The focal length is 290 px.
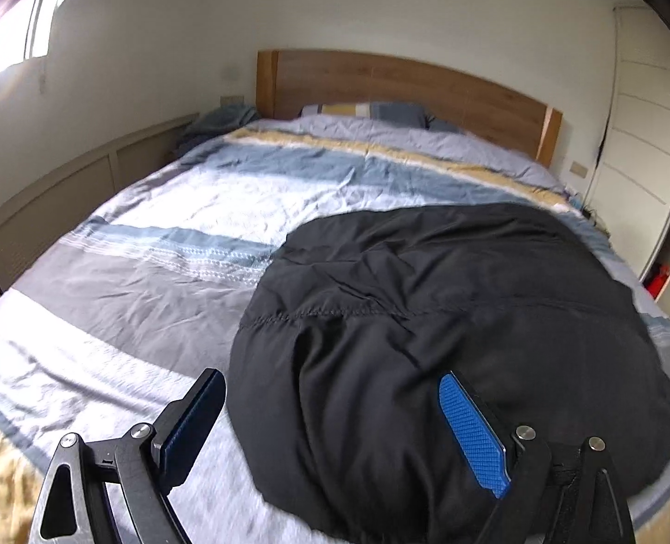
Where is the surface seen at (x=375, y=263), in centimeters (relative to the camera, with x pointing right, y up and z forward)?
(3.2, 0.7, 22.6)

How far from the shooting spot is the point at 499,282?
0.177m

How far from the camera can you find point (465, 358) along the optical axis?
0.144 meters

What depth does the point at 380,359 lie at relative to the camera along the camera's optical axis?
14.7 centimetres

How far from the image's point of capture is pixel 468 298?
17.1 centimetres

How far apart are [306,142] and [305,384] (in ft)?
3.585

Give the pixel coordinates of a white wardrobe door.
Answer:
(641, 131)

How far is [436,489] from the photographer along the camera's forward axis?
4.08 inches

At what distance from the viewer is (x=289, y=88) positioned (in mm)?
1407

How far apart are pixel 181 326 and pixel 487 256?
1.048ft

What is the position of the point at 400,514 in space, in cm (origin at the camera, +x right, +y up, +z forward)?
(3.4, -12.0, 10.2)

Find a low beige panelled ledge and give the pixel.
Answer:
(71, 186)

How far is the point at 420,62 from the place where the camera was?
122.9cm

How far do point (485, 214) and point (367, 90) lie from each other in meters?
1.470

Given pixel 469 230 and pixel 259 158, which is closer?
pixel 469 230

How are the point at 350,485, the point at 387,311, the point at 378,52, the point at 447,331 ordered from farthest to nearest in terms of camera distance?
the point at 378,52
the point at 387,311
the point at 447,331
the point at 350,485

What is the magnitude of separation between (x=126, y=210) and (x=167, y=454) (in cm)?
67.3

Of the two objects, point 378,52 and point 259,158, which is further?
point 378,52

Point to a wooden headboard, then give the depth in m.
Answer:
(396,89), 1.343 m

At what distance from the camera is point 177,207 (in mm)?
537

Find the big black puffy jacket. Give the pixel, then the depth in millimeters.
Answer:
(442,330), 156 millimeters
